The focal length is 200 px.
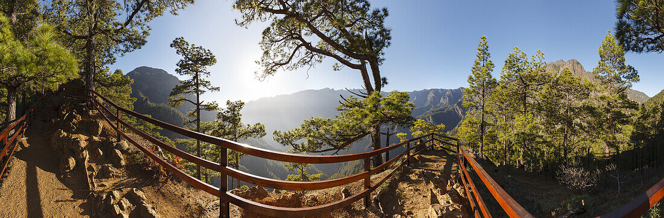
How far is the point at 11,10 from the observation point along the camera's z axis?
247 inches

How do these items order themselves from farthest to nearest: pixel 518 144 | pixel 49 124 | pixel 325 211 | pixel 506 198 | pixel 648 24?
1. pixel 518 144
2. pixel 648 24
3. pixel 49 124
4. pixel 325 211
5. pixel 506 198

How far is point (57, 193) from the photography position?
326 centimetres

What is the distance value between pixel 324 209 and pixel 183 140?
2077cm

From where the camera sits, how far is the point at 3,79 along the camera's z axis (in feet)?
13.5

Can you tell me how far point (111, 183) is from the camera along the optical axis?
366cm

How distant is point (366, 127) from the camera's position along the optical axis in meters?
8.16

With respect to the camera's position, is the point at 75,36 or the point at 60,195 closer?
the point at 60,195

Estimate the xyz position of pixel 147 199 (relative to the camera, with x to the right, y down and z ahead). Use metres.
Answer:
(-2.97, 1.45, 3.26)

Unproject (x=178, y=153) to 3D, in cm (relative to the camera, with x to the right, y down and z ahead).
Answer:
(-208, 60, 275)

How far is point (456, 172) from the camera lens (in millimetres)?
5320

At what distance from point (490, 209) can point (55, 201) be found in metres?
7.58

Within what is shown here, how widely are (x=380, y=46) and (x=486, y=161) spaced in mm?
7914

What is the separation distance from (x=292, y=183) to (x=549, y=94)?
32.6m

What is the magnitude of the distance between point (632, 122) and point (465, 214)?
4120cm

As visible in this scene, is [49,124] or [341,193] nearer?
[341,193]

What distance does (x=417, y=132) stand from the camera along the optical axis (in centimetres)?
2153

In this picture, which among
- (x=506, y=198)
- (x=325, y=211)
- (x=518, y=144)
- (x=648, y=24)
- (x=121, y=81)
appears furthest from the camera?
(x=518, y=144)

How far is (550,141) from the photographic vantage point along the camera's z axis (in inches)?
950

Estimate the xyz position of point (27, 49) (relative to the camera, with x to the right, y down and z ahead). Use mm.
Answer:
(-6018, -1175, 4008)

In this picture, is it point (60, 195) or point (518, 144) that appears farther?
point (518, 144)

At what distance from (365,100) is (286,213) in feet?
19.5

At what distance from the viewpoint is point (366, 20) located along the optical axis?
7.46 meters
